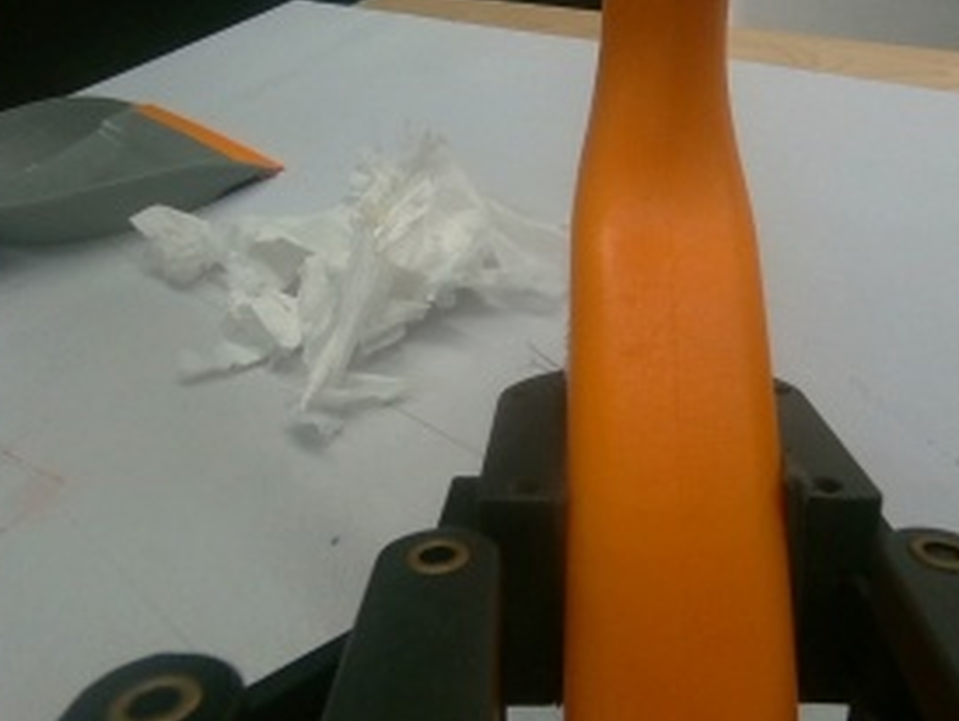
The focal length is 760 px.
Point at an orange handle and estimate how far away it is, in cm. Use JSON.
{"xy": [684, 715], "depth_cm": 6.8}
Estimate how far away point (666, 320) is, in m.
0.084
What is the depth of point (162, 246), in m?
0.332
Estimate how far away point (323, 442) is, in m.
0.252
